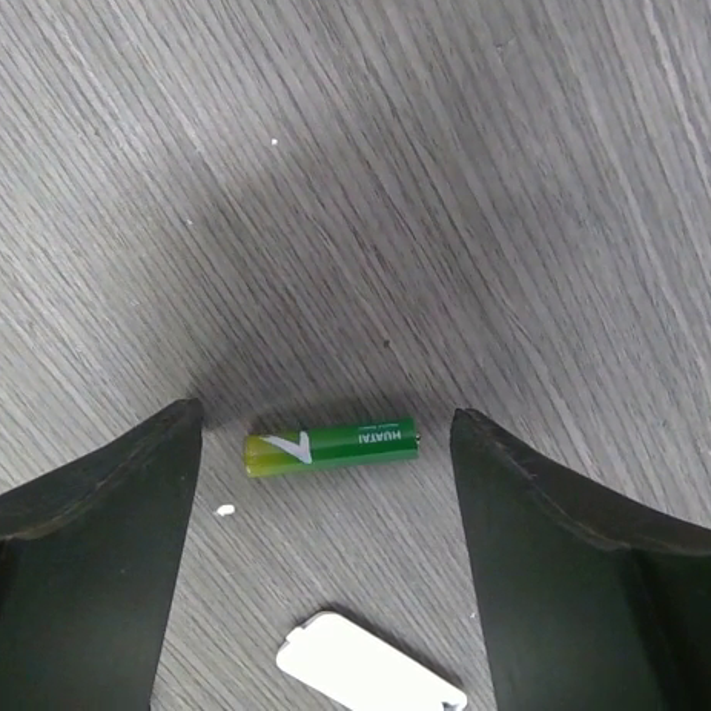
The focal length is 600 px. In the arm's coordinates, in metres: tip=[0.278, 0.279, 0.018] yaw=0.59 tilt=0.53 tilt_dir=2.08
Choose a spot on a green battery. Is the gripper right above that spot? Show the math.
Green battery: at (327, 449)
Going straight down, the gripper lands at: (324, 409)
Gap right in the image ~ 0.001 m
Gap up in the image ~ -0.007 m
Image right, in the arm's axes = (cos(yaw), sin(yaw)) = (cos(0.59), sin(0.59)) = (0.831, 0.556)
Image up, in the arm's axes = (-sin(yaw), cos(yaw)) = (-0.556, 0.831)
Move = gap right * image right + gap up * image up = 0.001 * (0.831, 0.556) + (-0.007) * (-0.556, 0.831) = (0.005, -0.005) m
Goal = tip + move = (0.278, 0.279) + (0.005, -0.005) = (0.283, 0.274) m
Distance to move = sqrt(0.005**2 + (-0.005)**2) = 0.007 m
Lined up (within 0.02 m)? 0.007 < 0.02, so yes
